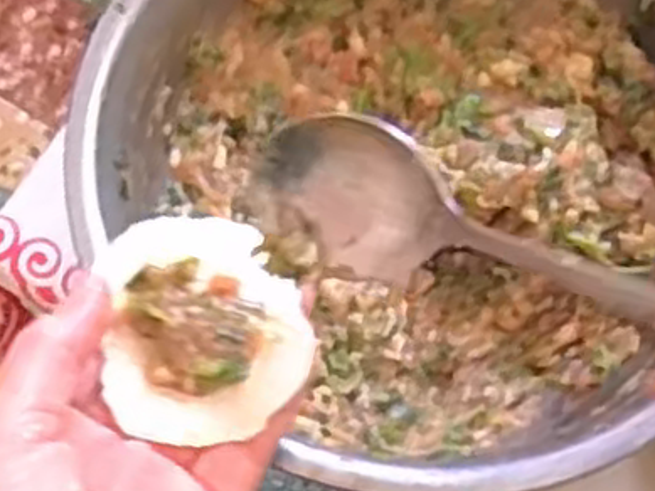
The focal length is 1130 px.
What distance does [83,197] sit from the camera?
1.268 feet

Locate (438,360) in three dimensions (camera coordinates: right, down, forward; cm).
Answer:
(4.2, 4.3, 42.0)

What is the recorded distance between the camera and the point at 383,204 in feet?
1.002

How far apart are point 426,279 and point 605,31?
12.2 cm

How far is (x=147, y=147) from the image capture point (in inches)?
16.76

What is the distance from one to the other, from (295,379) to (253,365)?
0.013m

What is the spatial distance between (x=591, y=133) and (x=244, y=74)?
139mm

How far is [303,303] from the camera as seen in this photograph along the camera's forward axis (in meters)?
0.342

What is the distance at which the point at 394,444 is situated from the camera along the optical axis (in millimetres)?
388

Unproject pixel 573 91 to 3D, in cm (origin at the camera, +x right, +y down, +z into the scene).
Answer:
(9.5, -5.9, 43.0)

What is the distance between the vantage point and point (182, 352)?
33.3cm

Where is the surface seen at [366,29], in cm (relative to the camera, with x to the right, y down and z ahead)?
(1.6, -8.9, 46.8)

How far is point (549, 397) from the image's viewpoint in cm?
41.2

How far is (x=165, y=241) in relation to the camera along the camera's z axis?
347mm

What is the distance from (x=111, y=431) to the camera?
331 millimetres

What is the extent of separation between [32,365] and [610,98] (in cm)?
24.0

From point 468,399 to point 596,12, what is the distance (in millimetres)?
166

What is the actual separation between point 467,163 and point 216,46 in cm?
11.0
